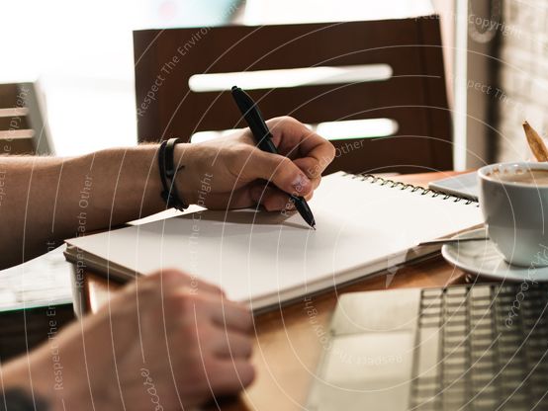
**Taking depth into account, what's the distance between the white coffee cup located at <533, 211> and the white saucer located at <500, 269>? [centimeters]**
5.5 centimetres

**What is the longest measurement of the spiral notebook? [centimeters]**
34.8 centimetres

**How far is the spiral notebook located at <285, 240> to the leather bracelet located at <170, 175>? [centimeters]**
17.8 centimetres

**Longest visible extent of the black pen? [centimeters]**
15.1 centimetres

